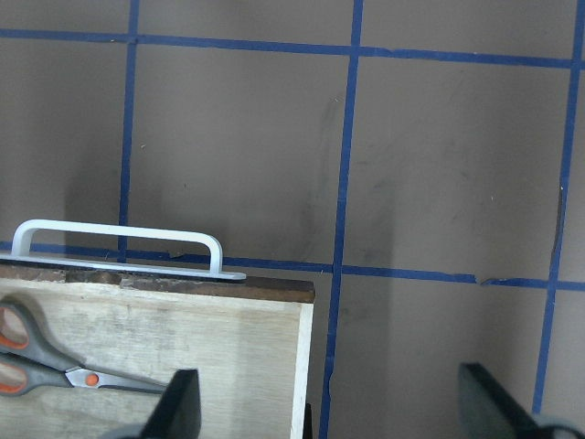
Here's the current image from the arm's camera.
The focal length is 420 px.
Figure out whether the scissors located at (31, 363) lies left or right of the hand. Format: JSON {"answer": "left"}
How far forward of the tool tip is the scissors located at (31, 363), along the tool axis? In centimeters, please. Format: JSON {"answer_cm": 18.9}
